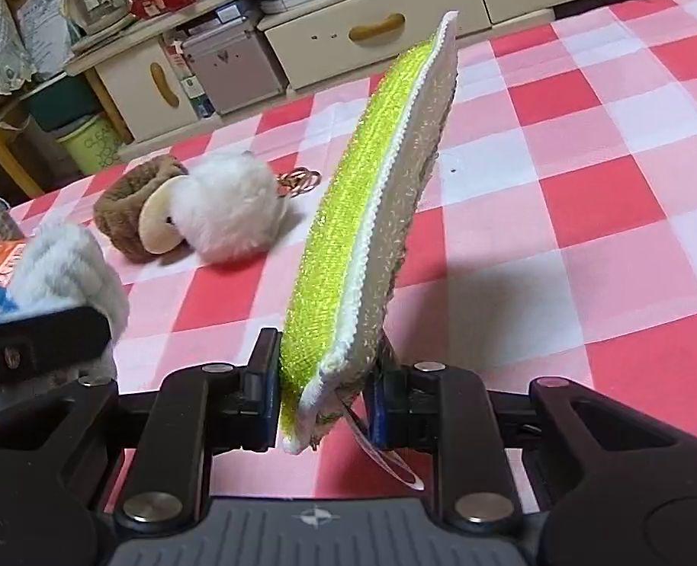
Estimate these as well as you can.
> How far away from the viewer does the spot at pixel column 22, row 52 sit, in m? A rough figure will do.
1.54
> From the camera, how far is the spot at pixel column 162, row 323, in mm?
327
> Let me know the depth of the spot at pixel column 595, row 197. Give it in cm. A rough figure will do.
27
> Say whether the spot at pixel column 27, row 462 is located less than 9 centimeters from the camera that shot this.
Yep
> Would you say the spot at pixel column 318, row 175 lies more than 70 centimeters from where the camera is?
Nope
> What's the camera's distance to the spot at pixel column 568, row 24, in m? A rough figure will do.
0.41
